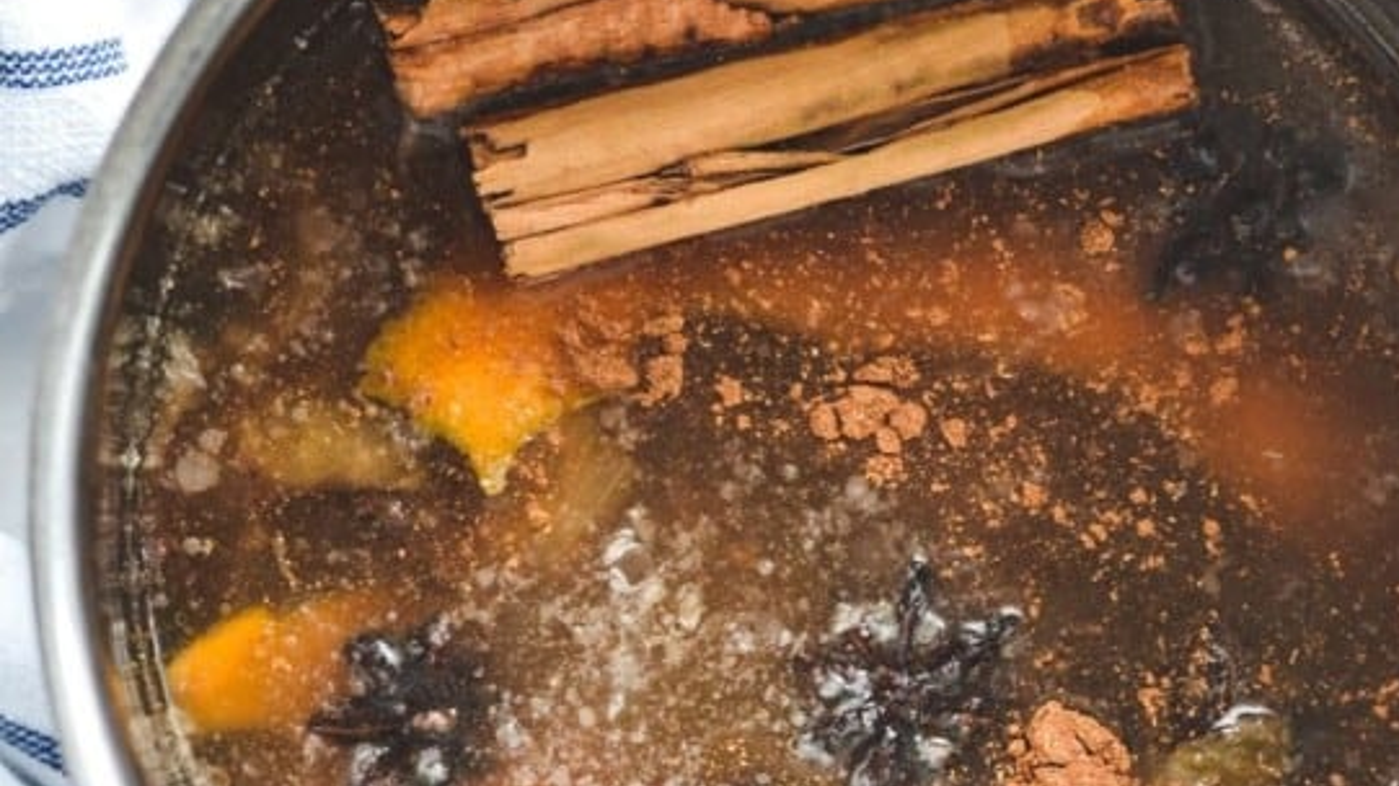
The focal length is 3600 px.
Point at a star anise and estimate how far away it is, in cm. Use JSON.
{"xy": [903, 689], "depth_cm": 41.8}
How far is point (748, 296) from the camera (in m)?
0.418
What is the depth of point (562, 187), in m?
0.414
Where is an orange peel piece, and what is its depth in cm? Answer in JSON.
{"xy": [477, 368], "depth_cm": 41.4}
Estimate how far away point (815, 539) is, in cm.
41.9
